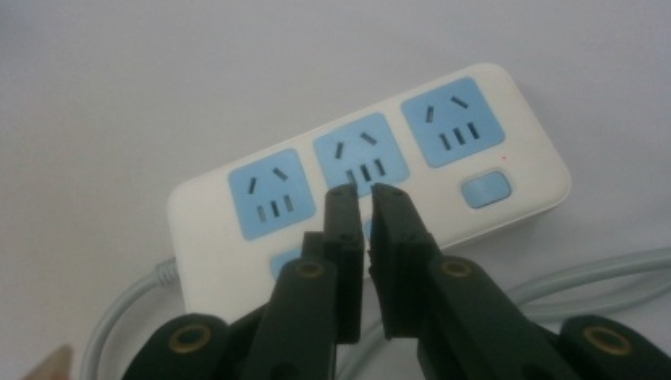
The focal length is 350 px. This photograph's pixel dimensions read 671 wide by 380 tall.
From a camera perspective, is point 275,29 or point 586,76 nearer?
point 586,76

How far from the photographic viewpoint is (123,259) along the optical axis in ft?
0.624

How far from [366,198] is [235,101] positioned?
107mm

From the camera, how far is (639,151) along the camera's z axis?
0.161m

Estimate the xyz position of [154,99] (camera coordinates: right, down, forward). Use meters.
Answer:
(-0.112, -0.056, 0.215)

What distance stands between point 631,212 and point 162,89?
255mm

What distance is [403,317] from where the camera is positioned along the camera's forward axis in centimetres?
7.7

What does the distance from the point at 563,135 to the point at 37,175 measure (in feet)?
0.977

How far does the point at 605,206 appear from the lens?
0.157 m

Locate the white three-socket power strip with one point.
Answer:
[371,185]

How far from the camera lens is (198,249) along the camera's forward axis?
0.503 feet

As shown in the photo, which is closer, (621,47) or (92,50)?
(621,47)

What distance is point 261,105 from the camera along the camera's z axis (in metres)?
0.201

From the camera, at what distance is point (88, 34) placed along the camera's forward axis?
23.8 centimetres

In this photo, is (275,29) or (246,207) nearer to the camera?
(246,207)

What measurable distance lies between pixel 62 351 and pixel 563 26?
31.3 cm

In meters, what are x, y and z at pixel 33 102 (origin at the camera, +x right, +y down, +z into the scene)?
(-0.201, -0.058, 0.230)

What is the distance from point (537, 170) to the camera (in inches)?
5.44
